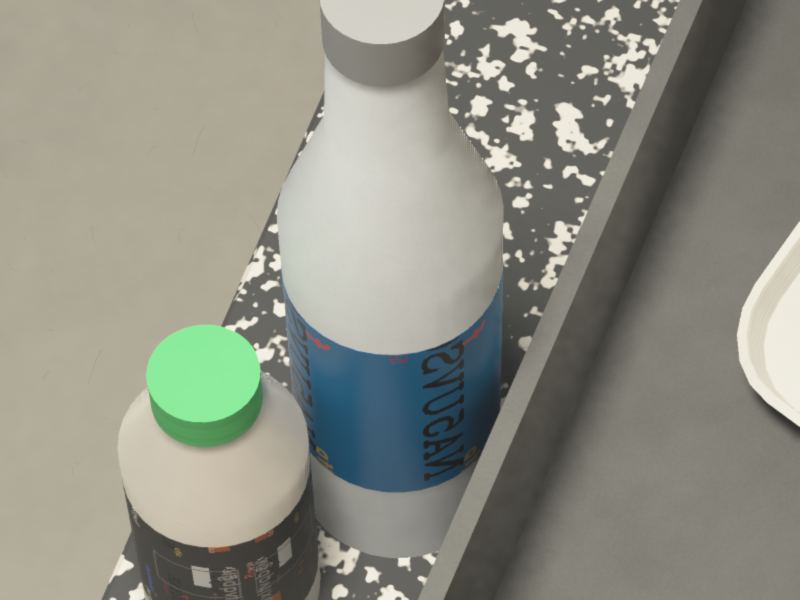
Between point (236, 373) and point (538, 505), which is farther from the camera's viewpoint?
point (538, 505)

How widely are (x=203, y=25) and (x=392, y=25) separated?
144.5 cm

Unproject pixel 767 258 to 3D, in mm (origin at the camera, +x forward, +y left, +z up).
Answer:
(984, -115, 13)

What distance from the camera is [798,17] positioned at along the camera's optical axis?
1.034m

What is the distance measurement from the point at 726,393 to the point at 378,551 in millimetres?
118

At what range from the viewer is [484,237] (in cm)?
82.0

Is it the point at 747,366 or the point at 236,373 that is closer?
the point at 236,373

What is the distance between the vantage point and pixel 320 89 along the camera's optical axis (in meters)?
2.150

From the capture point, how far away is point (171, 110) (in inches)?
84.38

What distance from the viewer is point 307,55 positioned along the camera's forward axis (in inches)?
85.29

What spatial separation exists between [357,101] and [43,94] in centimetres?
140.7

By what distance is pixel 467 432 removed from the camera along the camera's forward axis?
34.85 inches

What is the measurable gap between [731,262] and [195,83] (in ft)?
3.953

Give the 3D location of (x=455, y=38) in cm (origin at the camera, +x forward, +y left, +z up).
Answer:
(103.6, -1.8, 8.6)

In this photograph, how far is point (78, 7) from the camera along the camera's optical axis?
2193 mm

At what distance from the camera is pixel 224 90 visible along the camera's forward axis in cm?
215.2

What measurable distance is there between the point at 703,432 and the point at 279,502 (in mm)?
160

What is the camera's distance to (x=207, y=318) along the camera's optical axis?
2.053 metres

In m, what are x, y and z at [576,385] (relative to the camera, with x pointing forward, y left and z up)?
(0.945, -0.053, -0.026)

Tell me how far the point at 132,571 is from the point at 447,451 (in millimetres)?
110

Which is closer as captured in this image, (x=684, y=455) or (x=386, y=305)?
(x=386, y=305)
